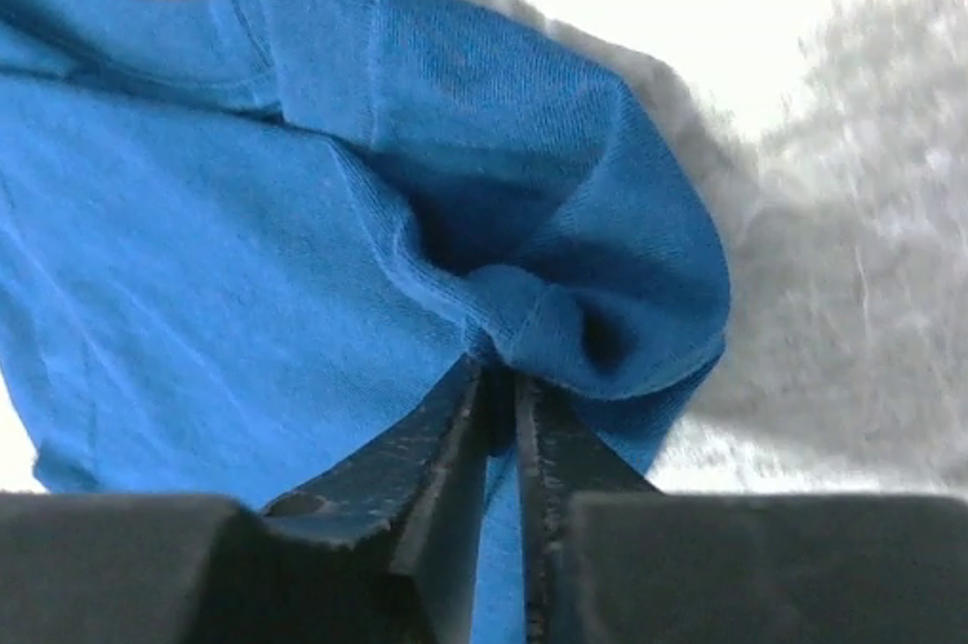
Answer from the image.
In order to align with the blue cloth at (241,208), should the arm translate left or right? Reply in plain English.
For alignment with the blue cloth at (241,208), the direction of travel is left.
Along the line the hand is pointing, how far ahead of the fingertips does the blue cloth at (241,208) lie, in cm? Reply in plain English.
The approach depth from the fingertips to the blue cloth at (241,208) is about 3.7 cm.
